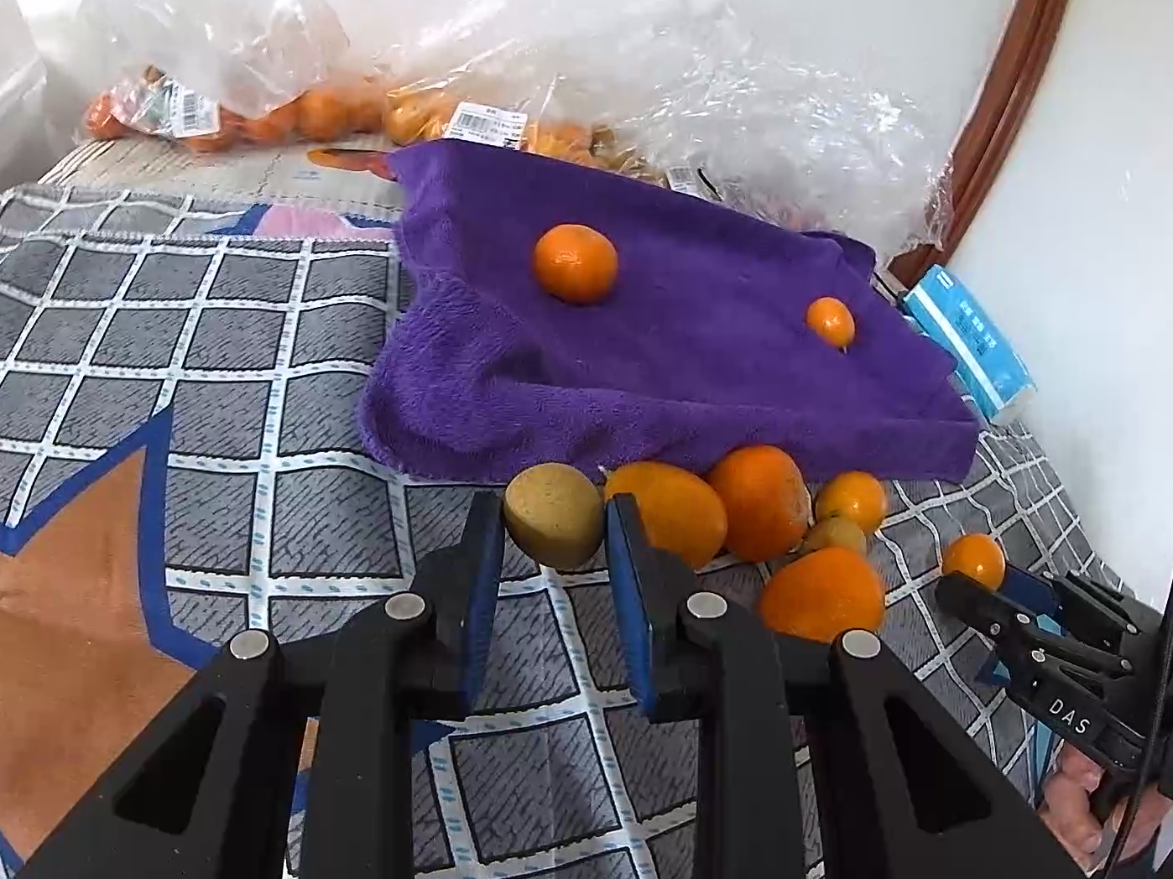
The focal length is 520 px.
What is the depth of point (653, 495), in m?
0.149
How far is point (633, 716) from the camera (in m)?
0.115
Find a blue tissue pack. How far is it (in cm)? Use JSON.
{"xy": [946, 311], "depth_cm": 38.3}
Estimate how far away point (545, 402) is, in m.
0.144
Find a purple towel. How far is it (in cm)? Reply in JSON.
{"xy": [698, 356], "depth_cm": 24.5}
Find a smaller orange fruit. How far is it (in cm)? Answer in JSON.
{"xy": [572, 257], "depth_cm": 22.9}
